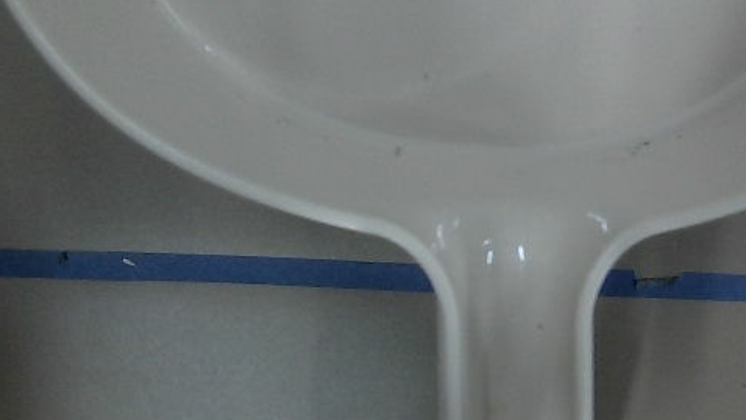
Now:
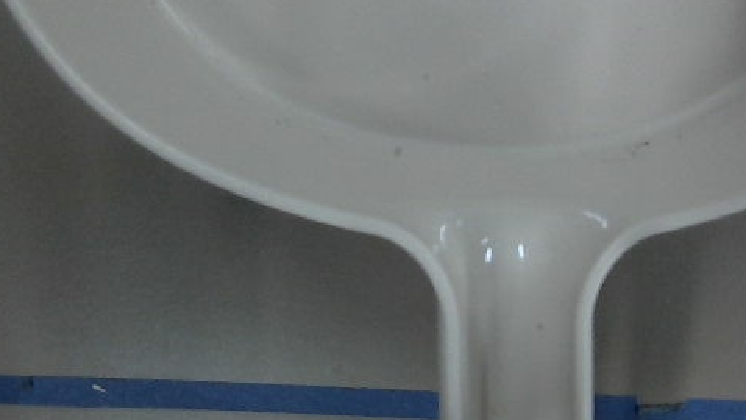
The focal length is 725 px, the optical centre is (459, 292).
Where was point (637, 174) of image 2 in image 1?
moved
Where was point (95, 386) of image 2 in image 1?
[126, 260]
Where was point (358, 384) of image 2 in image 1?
[371, 259]
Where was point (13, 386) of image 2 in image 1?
[50, 261]
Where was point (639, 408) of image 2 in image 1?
[636, 281]
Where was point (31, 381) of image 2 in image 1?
[67, 256]
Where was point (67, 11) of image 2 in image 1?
out of view
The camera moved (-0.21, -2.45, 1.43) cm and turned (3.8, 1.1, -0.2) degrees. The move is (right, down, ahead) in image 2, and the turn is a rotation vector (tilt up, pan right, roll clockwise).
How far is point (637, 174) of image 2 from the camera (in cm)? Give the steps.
Same point in image 1: it moved, so can't triangulate
Estimated depth ≈ 18.1 cm
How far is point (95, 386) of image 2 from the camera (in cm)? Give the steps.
Same point in image 1: (126, 260)
Lens distortion: small
Without the rotation = (126, 260) rotated by (-3.8, -1.1, 0.2) degrees = (109, 307)
Disparity in y = 307 − 386 = -79 px
Pixels from centre = 307 − 292 = 15 px
Depth = (focal length × move down − pixels from centre × move ahead) ÷ disparity = (725 × (-2.45) − 15 × 1.43) ÷ (-79) = (-1776.25 − 21.45) ÷ (-79) = -1797.7 ÷ (-79) = 22.8 cm
